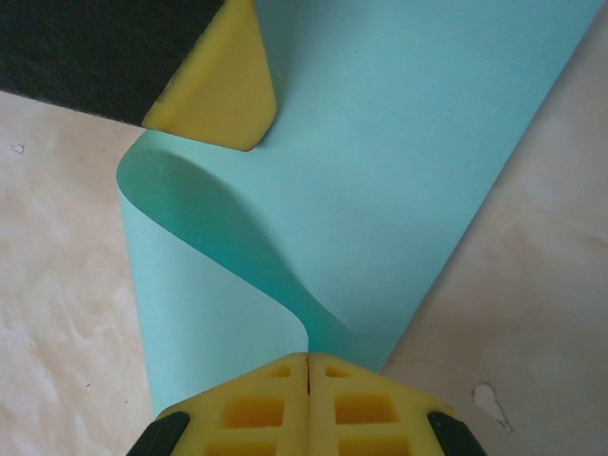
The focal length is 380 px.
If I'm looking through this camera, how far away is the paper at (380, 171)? 9.8 cm
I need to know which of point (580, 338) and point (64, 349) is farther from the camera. Point (64, 349)
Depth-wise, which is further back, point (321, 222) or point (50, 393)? Point (50, 393)
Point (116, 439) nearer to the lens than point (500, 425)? No
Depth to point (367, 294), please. 9.8 cm
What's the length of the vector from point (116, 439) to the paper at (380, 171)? 11.9 cm
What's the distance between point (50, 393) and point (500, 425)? 14.3 cm
